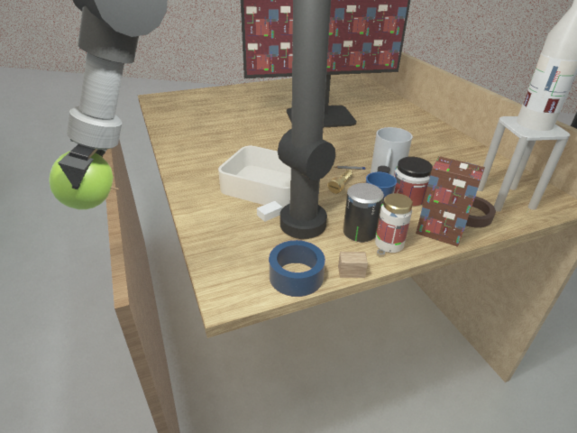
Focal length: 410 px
the bin seen at 257,170-the block seen at 352,264 closer to camera: The block
sensor-to-bolt seen at 339,182 distance: 101.7 centimeters
deeper of the surface at 419,276 and the surface at 437,170: The surface at 419,276
depth at the surface at 503,262: 130.3 centimeters
depth of the surface at 489,256: 135.5 centimeters
camera range to the surface at 453,205: 83.2 centimeters
nearer of the surface at 348,217 and the surface at 45,400: The surface at 348,217
